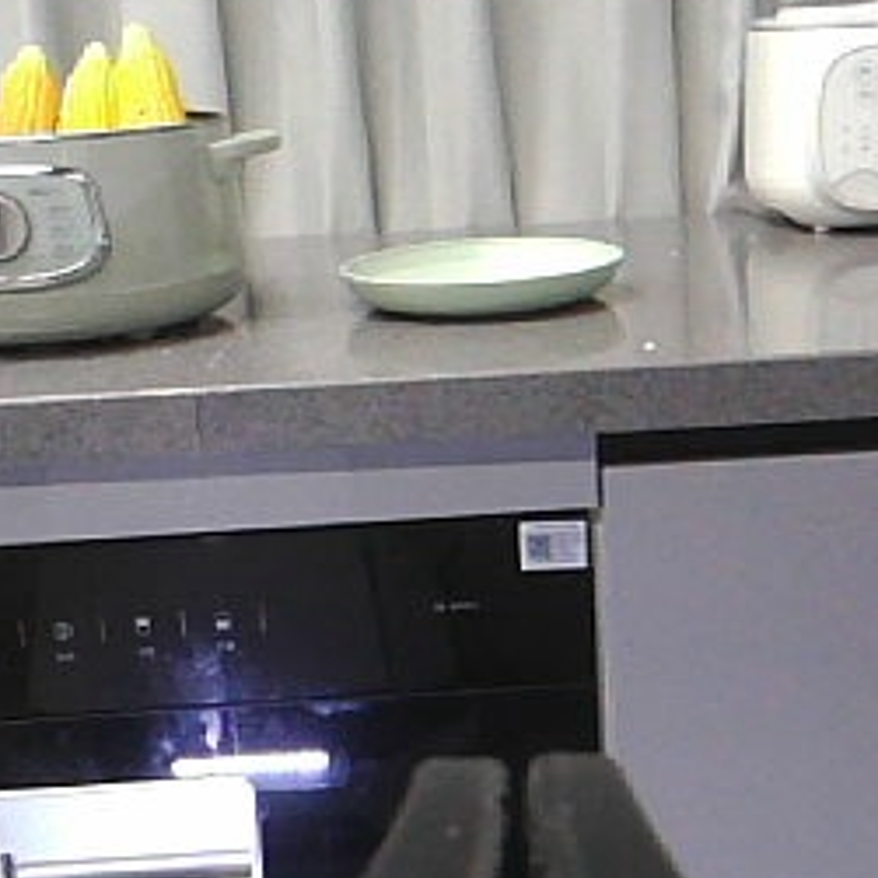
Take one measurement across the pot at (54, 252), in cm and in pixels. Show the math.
Real size ≈ 12.0 cm
Endpoints: (48, 139), (60, 338)
Size in the image = √((60 − 48)² + (338 − 139)²) = 199 px
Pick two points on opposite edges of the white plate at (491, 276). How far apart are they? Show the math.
Real size ≈ 17.4 cm
Endpoints: (348, 282), (614, 271)
Size in the image = √((614 − 348)² + (282 − 271)²) = 266 px
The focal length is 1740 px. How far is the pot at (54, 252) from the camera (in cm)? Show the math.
Depth = focal length × real size / size in the image = 1740 × 12.0 / 199 = 104.9 cm
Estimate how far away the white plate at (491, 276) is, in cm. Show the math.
Depth = focal length × real size / size in the image = 1740 × 17.4 / 266 = 113.8 cm
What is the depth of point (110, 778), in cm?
105.0
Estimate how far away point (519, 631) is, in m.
1.034
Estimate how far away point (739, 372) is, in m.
0.981
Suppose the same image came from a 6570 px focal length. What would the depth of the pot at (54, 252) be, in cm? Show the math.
Depth = focal length × real size / size in the image = 6570 × 12.0 / 199 = 396.2 cm
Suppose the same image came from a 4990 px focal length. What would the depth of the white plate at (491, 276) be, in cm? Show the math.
Depth = focal length × real size / size in the image = 4990 × 17.4 / 266 = 326.4 cm
